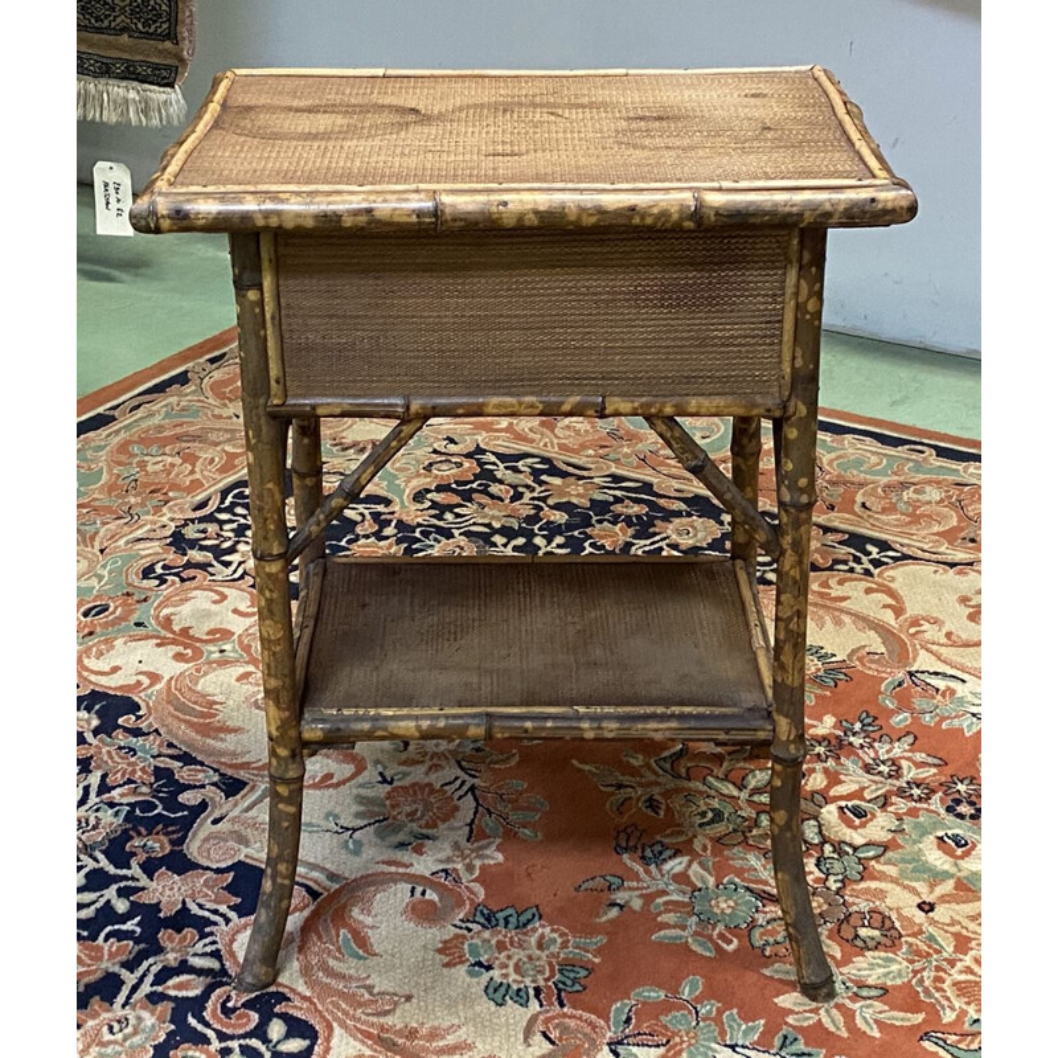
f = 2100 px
Q1. What's the straight distance from the curved bamboo foot seen at x=795, y=882 over to the woven rattan table top seen at x=525, y=151?
a: 0.15 metres b: 0.62 metres c: 0.30 metres
A1. b

Q2. What's the straight distance from the spot at x=154, y=827 over to the spot at x=890, y=553?
a: 3.55 metres b: 0.84 metres c: 1.73 metres d: 7.29 metres
A2. b

Q3. What's the straight distance from the spot at x=89, y=579 over to the spot at x=882, y=903?
a: 0.09 metres b: 0.90 metres c: 0.42 metres d: 0.19 metres
A3. b

Q4. The curved bamboo foot seen at x=795, y=882 is how far from the camera?
a: 3.56 metres b: 7.50 metres c: 1.69 metres
A4. c

Q5. The spot at x=154, y=827 vs the woven rattan table top: is the first one nearer the camera?
a: Yes b: No
A5. b

Q6. Tell me the distance from the viewpoint to the spot at x=882, y=903.
a: 0.51 metres b: 1.77 metres c: 0.95 metres
A6. b

Q7. The spot at x=890, y=553 is how far from the camera?
a: 0.57 metres b: 1.12 metres c: 2.22 metres d: 0.29 metres
A7. c

